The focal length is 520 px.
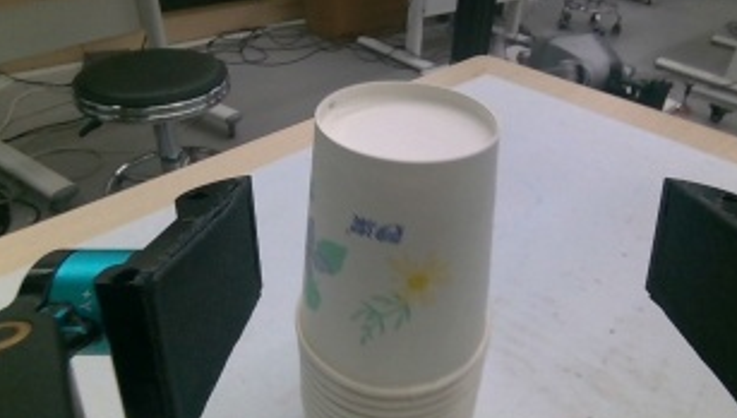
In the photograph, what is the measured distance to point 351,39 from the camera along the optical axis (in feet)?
8.455

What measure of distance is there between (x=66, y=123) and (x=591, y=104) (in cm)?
177.5

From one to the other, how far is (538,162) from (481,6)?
0.996 metres

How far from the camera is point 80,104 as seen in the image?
42.49 inches

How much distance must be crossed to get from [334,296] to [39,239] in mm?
310

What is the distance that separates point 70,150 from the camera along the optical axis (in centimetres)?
168.3

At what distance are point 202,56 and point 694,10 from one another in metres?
3.700

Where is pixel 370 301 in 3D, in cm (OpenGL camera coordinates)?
(0.1, -2.6, -15.0)

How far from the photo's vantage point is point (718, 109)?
2.036 m

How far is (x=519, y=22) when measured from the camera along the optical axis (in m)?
2.711

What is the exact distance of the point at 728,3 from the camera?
12.284 ft

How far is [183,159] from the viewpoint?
135.6 centimetres

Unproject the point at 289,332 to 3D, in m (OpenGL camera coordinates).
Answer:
(-0.046, -0.073, -0.312)

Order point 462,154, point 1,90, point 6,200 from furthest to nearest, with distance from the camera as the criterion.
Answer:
point 1,90 → point 6,200 → point 462,154

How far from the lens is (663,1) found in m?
3.687

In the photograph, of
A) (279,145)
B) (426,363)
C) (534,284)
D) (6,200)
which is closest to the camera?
(426,363)

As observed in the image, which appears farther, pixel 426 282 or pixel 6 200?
pixel 6 200

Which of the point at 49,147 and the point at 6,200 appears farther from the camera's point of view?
the point at 49,147

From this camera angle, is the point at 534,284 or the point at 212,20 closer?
the point at 534,284

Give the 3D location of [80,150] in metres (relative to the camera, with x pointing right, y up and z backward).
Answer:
(-0.897, 0.185, -1.686)

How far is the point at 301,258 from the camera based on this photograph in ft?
1.198

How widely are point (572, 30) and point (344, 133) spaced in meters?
3.153

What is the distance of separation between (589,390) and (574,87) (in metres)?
0.500
